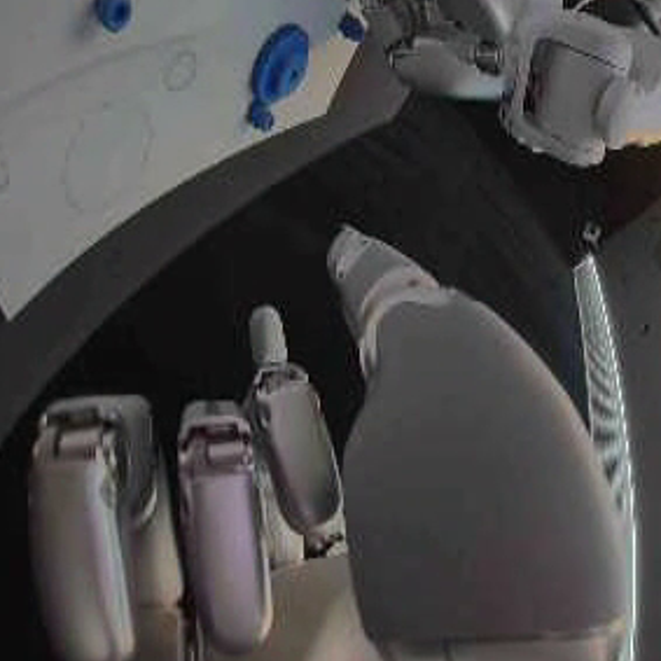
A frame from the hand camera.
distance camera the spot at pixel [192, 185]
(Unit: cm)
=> About 28.3 cm.
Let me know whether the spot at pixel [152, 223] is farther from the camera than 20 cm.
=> yes
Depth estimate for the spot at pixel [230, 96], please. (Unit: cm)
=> 22.6 cm.
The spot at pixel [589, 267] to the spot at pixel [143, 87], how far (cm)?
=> Close to 291.2 cm.
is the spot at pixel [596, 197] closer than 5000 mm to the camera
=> yes
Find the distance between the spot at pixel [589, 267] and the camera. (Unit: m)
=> 2.027 m.
